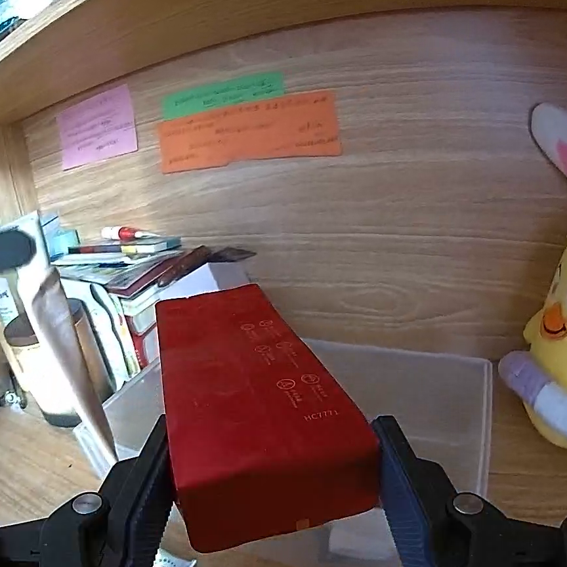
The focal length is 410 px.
**Give me the range from the camera to the red box.**
10.0 centimetres

**Looking at the picture, what's the actual width of the red box?**
5.3 centimetres

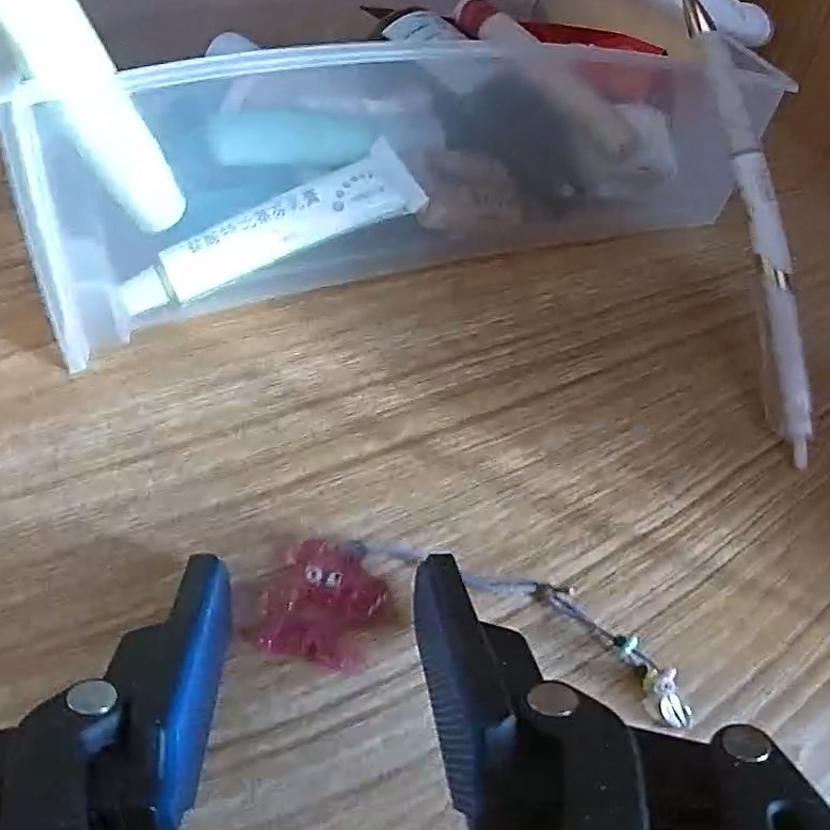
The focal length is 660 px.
**Give me the range from the camera to the white pen @ <779, 315>.**
15.2 centimetres

**Looking at the picture, what's the actual width of the pink jelly charm @ <322, 594>?**
2.2 centimetres

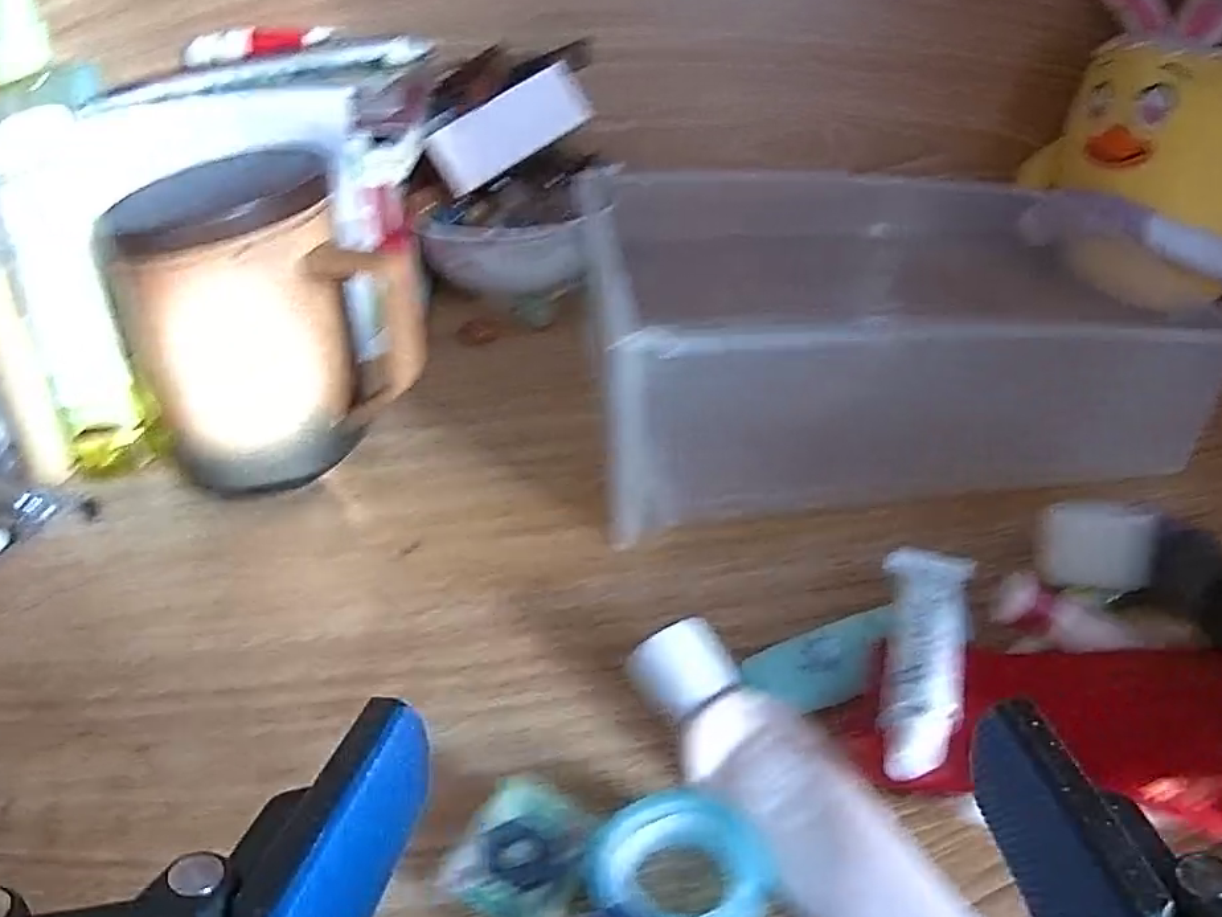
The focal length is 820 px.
**Give me the range from the camera to the brown cylindrical container.**
21.9 centimetres

**Looking at the picture, what's the actual width of the white cap @ <681, 668>?**
2.5 centimetres

